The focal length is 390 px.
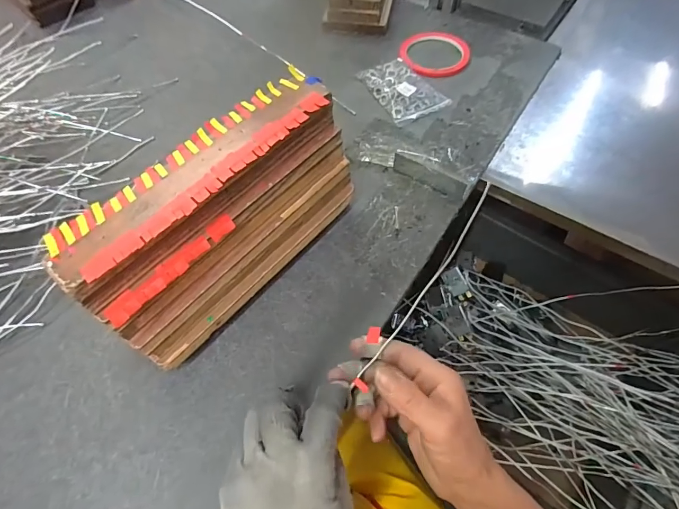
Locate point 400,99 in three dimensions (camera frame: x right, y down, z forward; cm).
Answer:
(7.8, -19.7, 49.8)

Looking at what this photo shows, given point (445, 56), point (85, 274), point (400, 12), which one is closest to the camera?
point (85, 274)

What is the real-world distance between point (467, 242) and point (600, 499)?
483 mm

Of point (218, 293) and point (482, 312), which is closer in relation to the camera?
point (218, 293)

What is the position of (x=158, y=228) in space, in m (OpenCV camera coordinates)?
(-0.122, -0.017, 0.264)

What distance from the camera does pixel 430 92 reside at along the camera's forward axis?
504 millimetres

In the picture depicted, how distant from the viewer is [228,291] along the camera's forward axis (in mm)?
341

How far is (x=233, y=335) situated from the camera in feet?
1.200

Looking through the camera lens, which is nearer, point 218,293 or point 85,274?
point 85,274

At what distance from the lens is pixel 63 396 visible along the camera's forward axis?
0.343 meters

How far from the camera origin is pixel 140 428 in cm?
32.9

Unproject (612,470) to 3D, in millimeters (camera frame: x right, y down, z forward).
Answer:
(342, 271, 493)

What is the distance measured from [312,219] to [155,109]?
29.8cm

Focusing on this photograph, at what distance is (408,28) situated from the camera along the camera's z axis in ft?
1.936

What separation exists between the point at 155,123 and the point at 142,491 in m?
0.419

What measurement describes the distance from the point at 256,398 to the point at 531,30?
2.092ft

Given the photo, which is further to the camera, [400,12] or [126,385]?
[400,12]

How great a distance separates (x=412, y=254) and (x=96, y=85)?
490mm

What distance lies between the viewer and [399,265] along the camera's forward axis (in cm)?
39.3

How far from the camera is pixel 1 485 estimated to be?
0.309m

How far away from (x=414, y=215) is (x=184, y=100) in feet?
1.136

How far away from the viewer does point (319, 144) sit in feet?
1.126

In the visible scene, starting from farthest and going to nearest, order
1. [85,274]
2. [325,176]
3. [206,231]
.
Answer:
[325,176] > [206,231] > [85,274]
